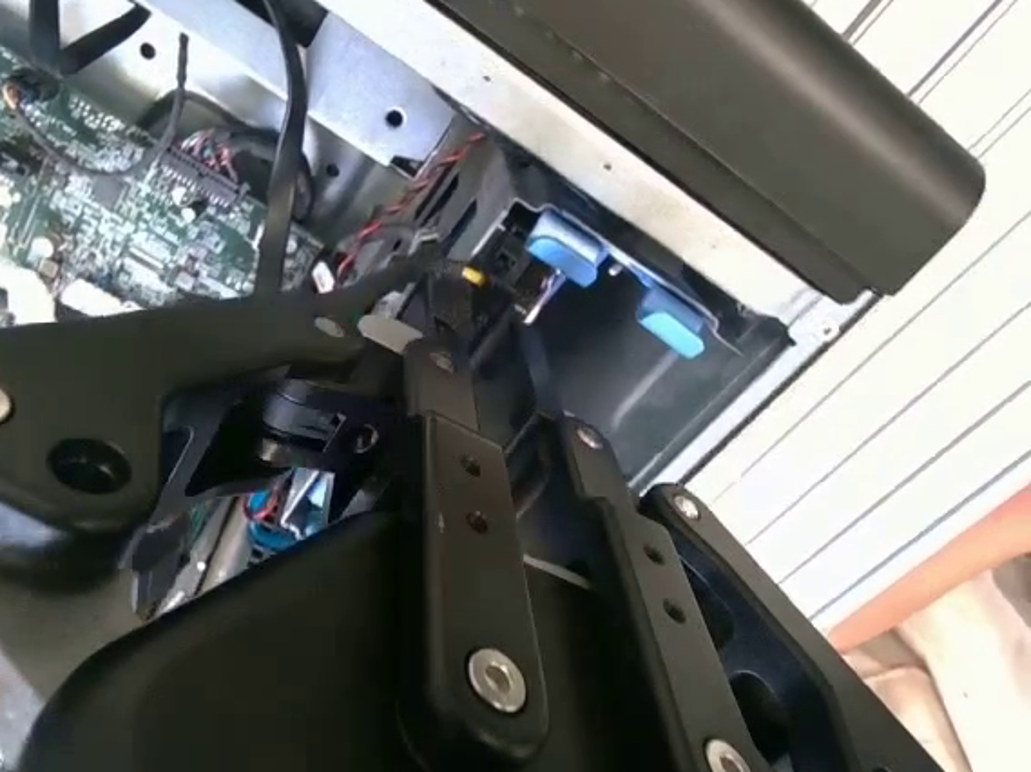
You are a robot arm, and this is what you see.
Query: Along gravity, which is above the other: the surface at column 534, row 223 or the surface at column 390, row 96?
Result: surface at column 534, row 223
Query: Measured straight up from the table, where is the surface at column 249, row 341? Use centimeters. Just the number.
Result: 21.1
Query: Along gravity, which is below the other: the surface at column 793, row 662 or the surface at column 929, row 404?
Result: surface at column 929, row 404
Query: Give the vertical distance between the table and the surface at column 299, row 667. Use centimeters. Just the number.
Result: 25.7
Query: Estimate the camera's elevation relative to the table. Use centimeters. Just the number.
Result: 30.1
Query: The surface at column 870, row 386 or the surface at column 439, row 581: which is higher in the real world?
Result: surface at column 439, row 581
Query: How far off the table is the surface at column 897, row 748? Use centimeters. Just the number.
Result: 25.3
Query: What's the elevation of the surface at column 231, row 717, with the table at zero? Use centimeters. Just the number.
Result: 26.3
